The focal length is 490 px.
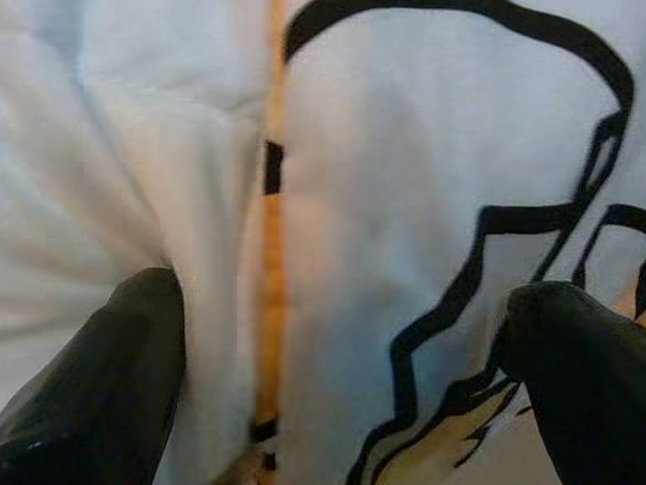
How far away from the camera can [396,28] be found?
3.08 inches

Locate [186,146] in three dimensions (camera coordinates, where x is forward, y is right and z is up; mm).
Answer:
(80, -23, 16)

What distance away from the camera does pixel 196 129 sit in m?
0.080

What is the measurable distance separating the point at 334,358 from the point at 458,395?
3.7cm

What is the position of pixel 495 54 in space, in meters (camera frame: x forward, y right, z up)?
(0.085, 0.030, 0.033)

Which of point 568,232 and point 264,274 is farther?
point 568,232

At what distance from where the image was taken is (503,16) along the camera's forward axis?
0.085m

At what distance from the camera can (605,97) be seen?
9.5 centimetres

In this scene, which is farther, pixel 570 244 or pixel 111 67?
pixel 570 244

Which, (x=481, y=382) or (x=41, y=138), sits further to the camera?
(x=481, y=382)

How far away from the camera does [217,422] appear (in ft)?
0.302

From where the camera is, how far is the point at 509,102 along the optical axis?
0.288ft

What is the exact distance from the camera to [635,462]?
2.43 inches

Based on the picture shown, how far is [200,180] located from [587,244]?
0.090 m

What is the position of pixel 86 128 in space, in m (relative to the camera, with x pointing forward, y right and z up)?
(0.079, -0.039, 0.019)

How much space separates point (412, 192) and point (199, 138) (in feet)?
0.121

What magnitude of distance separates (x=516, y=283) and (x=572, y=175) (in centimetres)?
2.4

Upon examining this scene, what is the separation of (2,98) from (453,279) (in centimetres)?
8.3

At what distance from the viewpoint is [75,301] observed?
9.2cm

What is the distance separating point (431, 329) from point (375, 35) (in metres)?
0.054

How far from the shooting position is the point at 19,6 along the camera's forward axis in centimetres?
7.4
